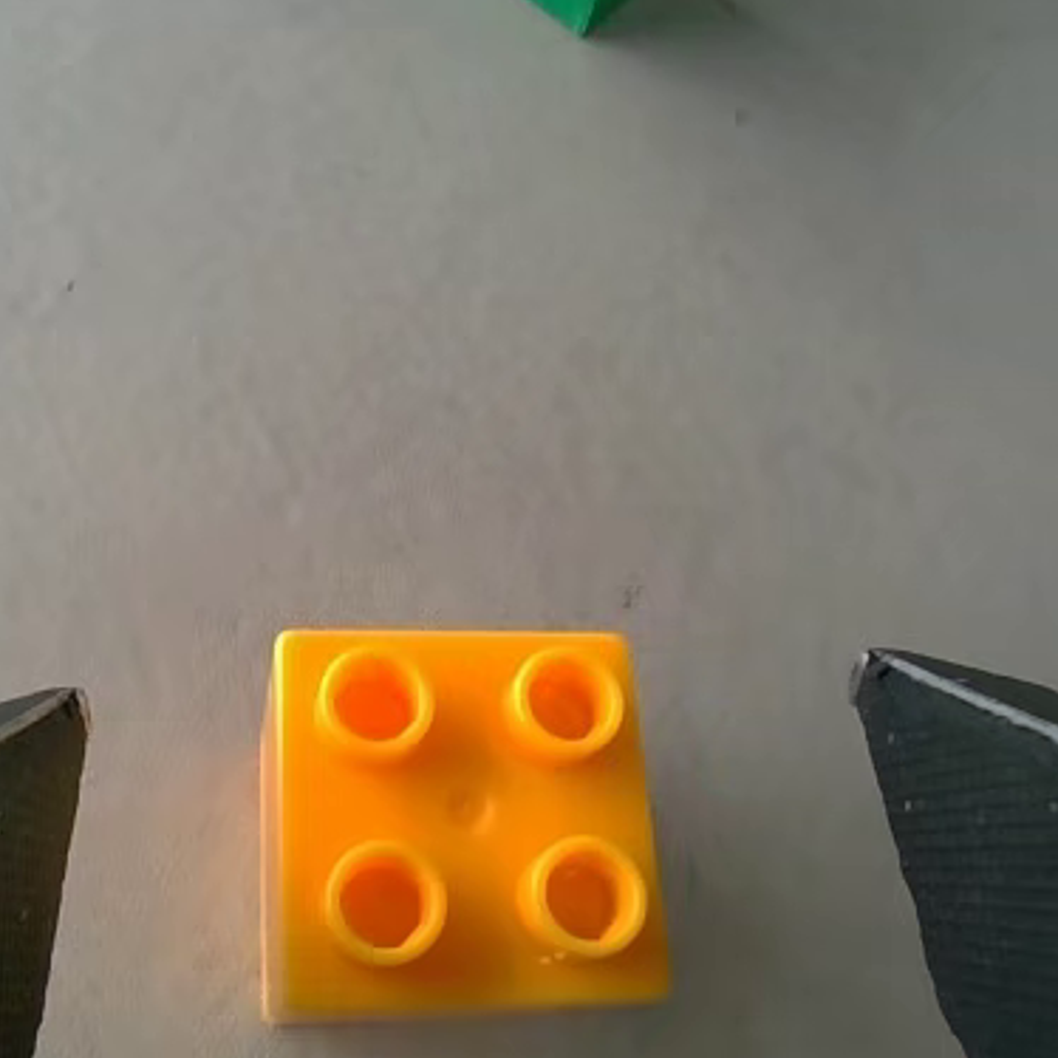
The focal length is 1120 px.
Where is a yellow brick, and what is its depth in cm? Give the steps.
Location: (459, 821)
Endpoints: (466, 632), (466, 1014)
Span in the image = 1014 - 632 = 382 px
Actual span ≈ 3.3 cm
Distance = focal length · actual span / span in the image = 1120 · 3.3 / 382 = 9.7 cm
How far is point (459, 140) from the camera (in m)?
0.168
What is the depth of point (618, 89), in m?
0.175
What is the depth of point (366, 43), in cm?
17.3
